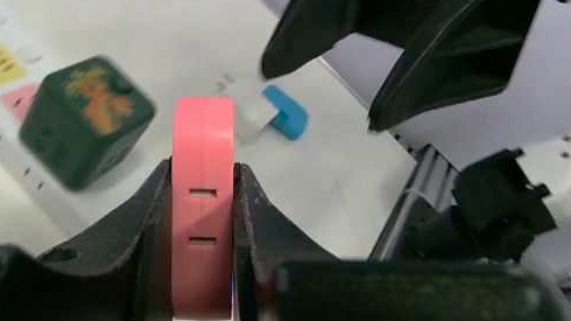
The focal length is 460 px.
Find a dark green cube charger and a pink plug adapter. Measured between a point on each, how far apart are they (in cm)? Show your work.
Dark green cube charger: at (85, 120), depth ≈ 25.5 cm
Pink plug adapter: at (203, 208), depth ≈ 10.2 cm
Offset in the image plane ≈ 7.6 cm
Depth offset = 25.5 - 10.2 = 15.3 cm
Total distance = √(offset in the image plane² + depth offset²) = √(7.6² + 15.3²) = 17.1 cm
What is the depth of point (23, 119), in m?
0.285
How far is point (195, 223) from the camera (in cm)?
9.3
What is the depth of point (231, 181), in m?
0.119
